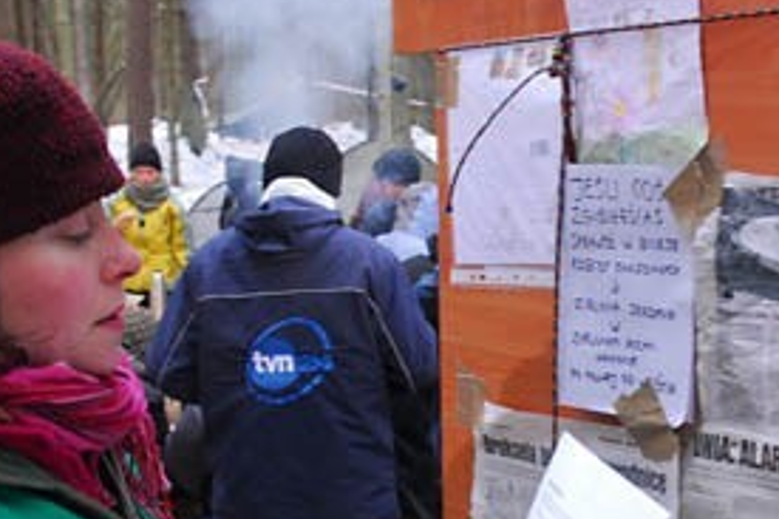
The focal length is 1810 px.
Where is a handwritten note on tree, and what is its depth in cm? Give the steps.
Pixel: (624, 290)
Endpoints: (616, 165), (627, 392)
Size in pixels = sqrt((627 - 616)^2 + (392 - 165)^2) = 227 px
Real size: about 19.1 cm
Depth = focal length * real size / size in pixels = 1810 * 19.1 / 227 = 152.3 cm
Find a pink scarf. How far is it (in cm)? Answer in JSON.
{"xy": [38, 421], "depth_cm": 127.3}
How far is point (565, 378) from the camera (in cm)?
159.7
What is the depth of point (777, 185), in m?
1.37
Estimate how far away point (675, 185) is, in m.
1.46
